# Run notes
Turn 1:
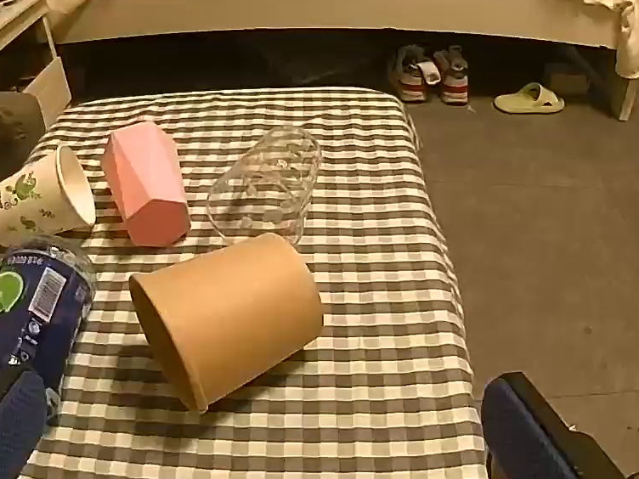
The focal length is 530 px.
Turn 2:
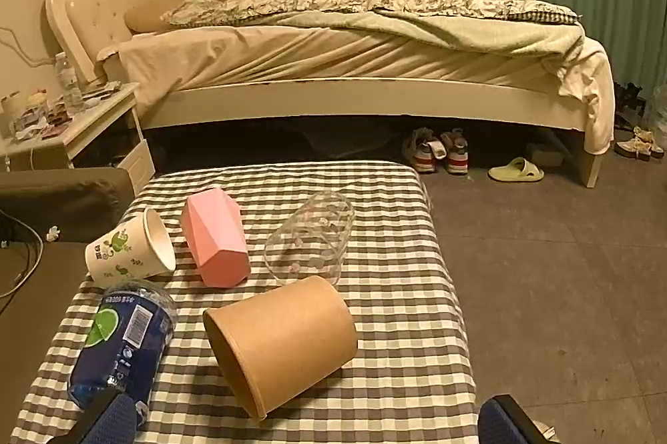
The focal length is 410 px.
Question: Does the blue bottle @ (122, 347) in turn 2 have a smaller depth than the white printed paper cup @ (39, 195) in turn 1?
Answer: yes

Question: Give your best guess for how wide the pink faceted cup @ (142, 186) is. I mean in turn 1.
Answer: ~5.6 cm

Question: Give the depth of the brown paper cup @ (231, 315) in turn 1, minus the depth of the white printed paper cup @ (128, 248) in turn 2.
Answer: -11.0 cm

